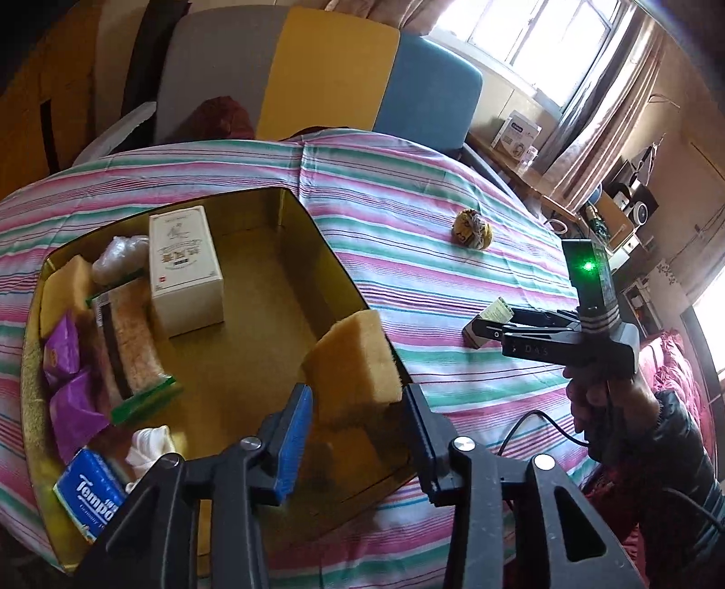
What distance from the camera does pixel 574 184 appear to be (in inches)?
46.43

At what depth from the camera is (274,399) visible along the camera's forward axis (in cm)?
19.2

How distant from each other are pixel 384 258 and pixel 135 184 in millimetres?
371

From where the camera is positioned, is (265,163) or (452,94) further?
(452,94)

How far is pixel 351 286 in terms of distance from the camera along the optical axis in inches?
8.01

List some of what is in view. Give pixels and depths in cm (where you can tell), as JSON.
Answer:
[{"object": "dark sleeve", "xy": [680, 458]}, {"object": "black cable", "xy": [536, 412]}, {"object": "gold box", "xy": [316, 236], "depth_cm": 22.8}, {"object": "green light", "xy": [588, 265], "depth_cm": 15.9}]

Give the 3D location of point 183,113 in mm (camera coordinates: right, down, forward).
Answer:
(-554, -653, 584)

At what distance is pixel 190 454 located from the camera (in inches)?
5.93

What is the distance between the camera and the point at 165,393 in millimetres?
159

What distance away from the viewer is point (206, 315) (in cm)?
19.0

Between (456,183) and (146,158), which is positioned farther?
(456,183)

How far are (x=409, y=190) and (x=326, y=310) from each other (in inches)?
12.21

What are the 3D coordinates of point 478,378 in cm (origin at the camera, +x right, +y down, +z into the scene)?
(12.6, 6.4, 26.4)

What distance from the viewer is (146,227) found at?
19.7cm

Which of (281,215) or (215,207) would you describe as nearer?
(215,207)

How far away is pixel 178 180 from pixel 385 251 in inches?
12.02

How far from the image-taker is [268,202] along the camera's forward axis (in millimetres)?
257

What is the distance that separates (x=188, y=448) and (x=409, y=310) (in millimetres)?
236
